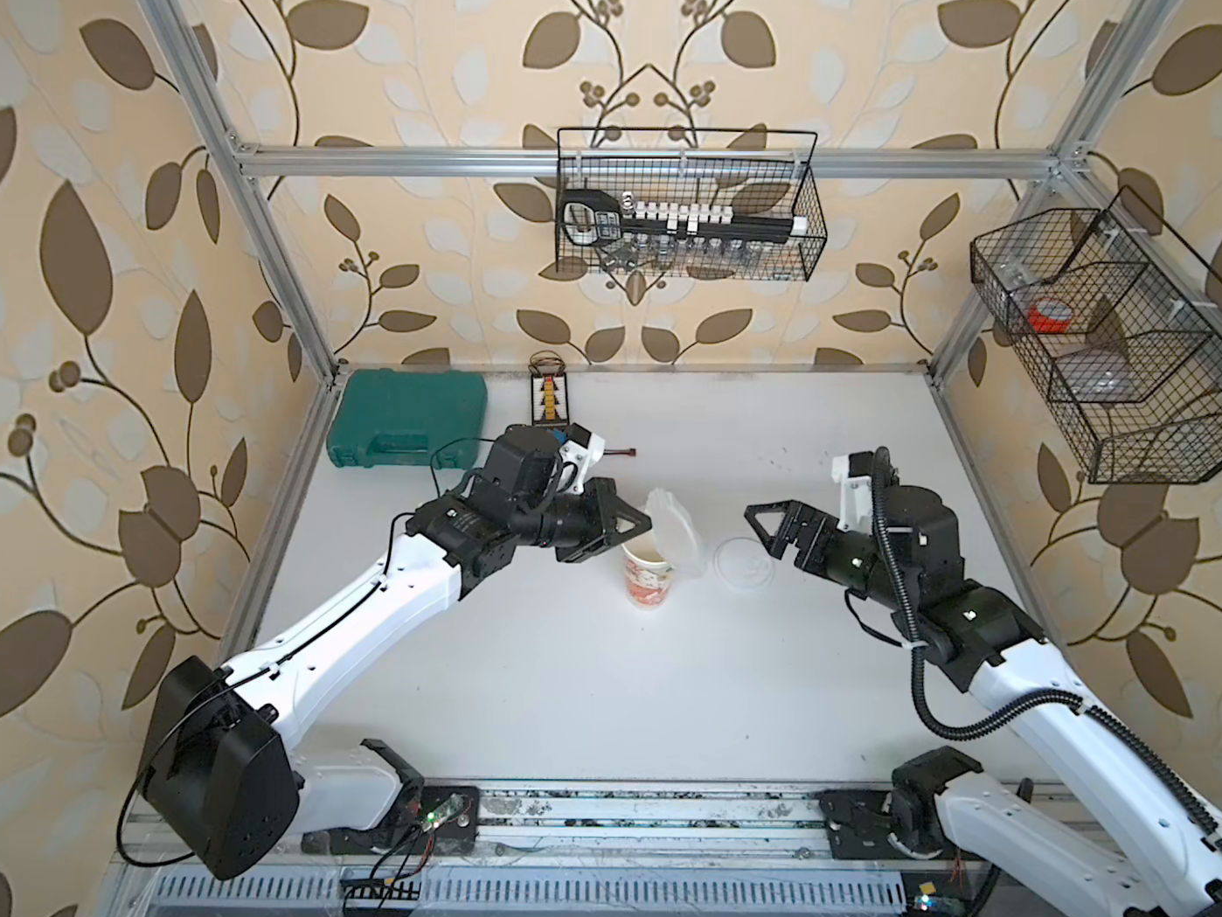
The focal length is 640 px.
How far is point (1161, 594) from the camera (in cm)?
79.2
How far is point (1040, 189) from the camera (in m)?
0.953
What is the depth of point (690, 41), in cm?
83.2
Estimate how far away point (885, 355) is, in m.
1.249
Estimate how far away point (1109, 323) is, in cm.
82.1
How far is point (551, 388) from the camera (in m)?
1.192
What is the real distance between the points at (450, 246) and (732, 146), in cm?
47.4
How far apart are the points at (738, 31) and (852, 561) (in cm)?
66.8
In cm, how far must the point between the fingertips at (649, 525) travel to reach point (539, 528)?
15.8
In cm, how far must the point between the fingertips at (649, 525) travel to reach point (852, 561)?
22.2
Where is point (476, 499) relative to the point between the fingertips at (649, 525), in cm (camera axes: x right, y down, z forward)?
-17.7, -4.4, -13.3
